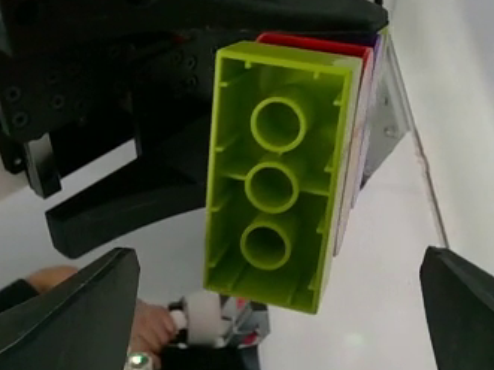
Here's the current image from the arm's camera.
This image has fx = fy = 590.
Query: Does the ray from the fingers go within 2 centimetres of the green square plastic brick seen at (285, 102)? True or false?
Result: false
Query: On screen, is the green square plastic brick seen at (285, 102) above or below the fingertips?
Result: above
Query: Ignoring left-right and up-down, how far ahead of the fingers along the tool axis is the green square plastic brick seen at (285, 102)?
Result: 18 millimetres
